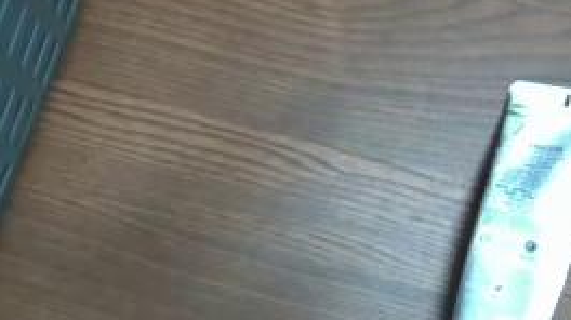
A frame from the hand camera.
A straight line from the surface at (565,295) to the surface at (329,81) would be 198 millimetres long.
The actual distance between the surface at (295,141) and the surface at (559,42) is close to 184 millimetres.
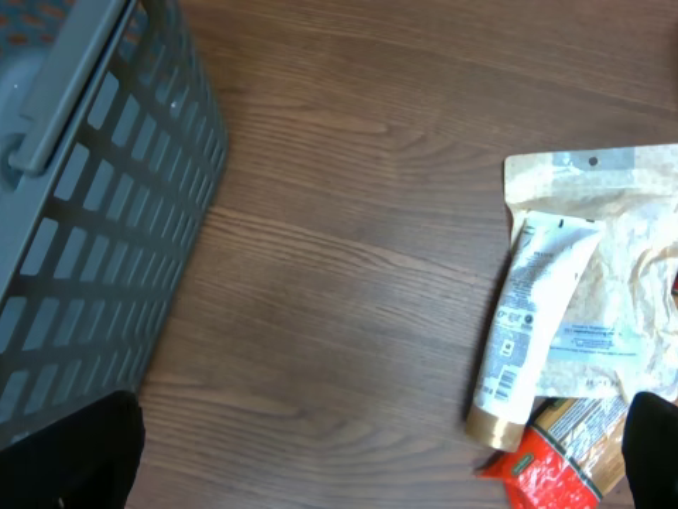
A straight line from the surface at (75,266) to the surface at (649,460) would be 255 millimetres long.
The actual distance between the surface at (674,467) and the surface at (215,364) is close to 409 millimetres.
